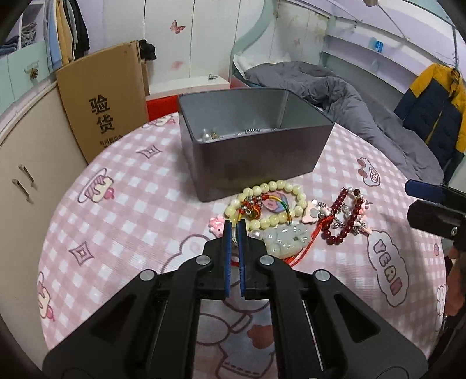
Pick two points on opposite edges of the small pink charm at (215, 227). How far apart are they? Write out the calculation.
Actual size ≈ 1.6 cm
Opposite edges: (214, 235), (217, 216)
Size in the image = √((217 − 214)² + (235 − 216)²) = 19 px
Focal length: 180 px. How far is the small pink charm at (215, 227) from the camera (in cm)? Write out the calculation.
Depth = focal length × actual size ÷ size in the image = 180 × 1.6 ÷ 19 = 15.2 cm
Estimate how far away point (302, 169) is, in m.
0.19
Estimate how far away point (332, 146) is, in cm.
24.7
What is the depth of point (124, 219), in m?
0.14
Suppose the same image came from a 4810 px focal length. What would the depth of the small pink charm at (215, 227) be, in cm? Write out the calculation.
Depth = focal length × actual size ÷ size in the image = 4810 × 1.6 ÷ 19 = 405.1 cm
